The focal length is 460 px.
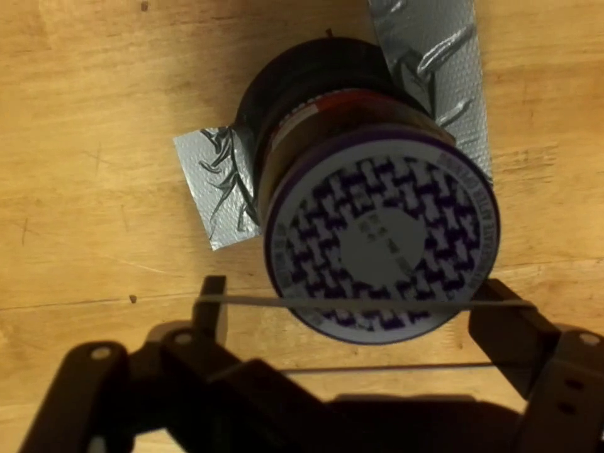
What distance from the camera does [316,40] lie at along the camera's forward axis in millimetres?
230

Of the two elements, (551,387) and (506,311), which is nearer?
(551,387)

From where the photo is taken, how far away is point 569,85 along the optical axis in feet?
0.807

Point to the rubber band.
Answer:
(363, 304)

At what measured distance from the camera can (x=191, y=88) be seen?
0.237m

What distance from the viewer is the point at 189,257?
0.276m

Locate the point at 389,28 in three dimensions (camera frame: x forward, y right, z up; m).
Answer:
(0.229, 0.042, 0.096)

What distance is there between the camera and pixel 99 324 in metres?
0.292

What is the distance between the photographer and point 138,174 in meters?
0.254

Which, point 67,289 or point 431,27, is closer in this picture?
point 431,27

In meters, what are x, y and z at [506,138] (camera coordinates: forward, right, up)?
(0.255, 0.108, 0.047)

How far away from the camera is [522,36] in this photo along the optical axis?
0.772ft

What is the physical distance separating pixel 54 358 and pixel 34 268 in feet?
0.225

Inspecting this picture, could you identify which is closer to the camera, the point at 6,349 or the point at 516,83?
the point at 516,83

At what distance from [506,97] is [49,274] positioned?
0.281 m

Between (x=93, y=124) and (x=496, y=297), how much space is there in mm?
211

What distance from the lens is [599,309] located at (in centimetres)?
29.9

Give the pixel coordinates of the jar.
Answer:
[381, 236]

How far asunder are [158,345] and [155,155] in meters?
0.159
